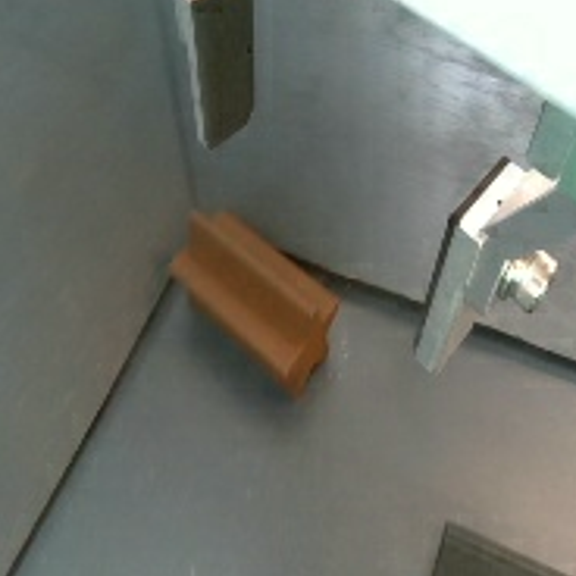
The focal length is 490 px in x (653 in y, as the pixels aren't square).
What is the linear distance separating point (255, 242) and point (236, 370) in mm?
64

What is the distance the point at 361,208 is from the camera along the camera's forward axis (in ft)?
1.118

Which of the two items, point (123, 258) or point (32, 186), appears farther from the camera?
point (123, 258)

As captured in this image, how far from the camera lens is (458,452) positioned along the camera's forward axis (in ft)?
0.950

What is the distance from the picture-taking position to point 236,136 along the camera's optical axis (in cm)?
36.4

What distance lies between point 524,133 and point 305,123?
0.143 metres

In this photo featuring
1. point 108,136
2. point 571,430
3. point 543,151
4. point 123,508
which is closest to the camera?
point 543,151

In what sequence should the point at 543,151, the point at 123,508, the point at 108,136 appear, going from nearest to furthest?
the point at 543,151 → the point at 123,508 → the point at 108,136

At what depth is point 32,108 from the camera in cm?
29.6

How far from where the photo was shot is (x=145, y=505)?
0.275m

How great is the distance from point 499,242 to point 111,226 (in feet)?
0.884

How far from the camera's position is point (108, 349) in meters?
0.308

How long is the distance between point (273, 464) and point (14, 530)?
14.3 cm

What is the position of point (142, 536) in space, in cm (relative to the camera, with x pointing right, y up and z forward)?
(-8.1, -10.4, 26.7)

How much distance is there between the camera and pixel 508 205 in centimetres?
10.6

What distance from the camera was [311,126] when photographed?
349 millimetres

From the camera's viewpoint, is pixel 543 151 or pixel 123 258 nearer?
pixel 543 151

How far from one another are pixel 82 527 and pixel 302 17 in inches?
11.21

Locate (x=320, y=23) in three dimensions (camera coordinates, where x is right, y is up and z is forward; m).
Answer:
(0.023, 0.138, 0.346)

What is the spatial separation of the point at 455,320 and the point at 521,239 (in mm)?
26

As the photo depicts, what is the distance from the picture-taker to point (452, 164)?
1.065 ft

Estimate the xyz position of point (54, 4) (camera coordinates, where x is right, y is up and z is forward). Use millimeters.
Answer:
(-148, 135, 315)

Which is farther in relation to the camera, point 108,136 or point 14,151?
point 108,136
